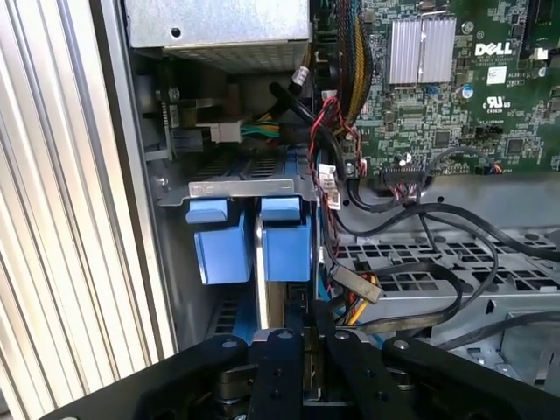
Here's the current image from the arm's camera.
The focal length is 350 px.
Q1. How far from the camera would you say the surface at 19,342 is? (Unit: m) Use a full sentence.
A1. Along the camera's viewing axis, the surface at 19,342 is 0.376 m out.

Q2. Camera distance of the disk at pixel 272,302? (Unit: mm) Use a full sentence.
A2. From the viewpoint of this photo, the disk at pixel 272,302 is 168 mm away.

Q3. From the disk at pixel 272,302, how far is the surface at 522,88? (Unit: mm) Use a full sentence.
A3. The estimated distance from the surface at 522,88 to the disk at pixel 272,302 is 246 mm.

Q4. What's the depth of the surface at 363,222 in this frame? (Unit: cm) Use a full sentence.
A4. Relative to the camera, the surface at 363,222 sits at a depth of 30.5 cm.

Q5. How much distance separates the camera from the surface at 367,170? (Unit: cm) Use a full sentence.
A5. Looking through the camera, the surface at 367,170 is about 27.9 cm away.

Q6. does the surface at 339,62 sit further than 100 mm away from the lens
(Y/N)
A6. Y

